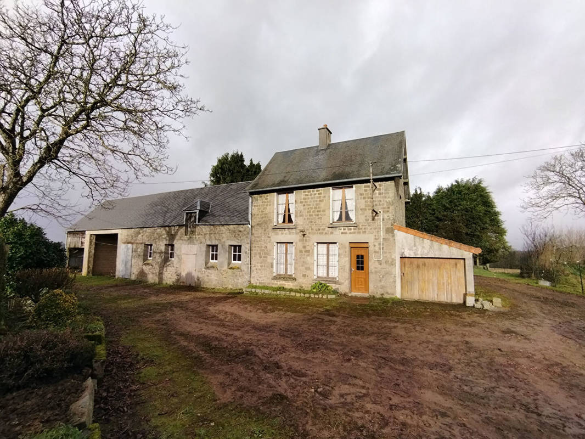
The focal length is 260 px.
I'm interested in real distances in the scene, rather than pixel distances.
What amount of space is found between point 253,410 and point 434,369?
3819 millimetres

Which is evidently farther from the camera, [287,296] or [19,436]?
[287,296]

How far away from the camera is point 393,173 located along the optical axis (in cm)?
1236

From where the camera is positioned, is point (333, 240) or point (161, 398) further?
point (333, 240)

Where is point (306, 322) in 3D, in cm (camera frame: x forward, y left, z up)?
(874, -46, -340)

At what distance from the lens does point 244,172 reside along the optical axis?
1242 inches

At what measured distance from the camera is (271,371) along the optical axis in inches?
205

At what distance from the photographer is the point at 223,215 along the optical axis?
17344 millimetres

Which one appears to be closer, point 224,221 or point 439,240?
point 439,240

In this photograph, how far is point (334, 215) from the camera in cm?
1384

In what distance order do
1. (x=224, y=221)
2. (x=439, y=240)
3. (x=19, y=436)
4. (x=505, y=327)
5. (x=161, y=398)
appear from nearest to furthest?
1. (x=19, y=436)
2. (x=161, y=398)
3. (x=505, y=327)
4. (x=439, y=240)
5. (x=224, y=221)

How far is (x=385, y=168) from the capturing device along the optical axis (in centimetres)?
1290

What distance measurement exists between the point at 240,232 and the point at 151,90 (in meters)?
8.87

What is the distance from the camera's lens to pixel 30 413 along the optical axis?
3074mm

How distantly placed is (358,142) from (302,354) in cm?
1291

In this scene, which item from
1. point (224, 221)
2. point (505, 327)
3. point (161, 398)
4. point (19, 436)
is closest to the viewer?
point (19, 436)

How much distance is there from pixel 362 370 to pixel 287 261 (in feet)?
31.2

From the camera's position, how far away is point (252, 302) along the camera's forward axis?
1202cm

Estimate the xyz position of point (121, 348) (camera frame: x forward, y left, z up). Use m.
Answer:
(6.28, 4.06, -3.06)

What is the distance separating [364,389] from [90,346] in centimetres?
477

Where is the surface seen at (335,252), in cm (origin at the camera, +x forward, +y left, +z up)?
(1356, -218, -170)

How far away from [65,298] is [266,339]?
17.0 feet

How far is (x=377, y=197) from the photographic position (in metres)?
12.9
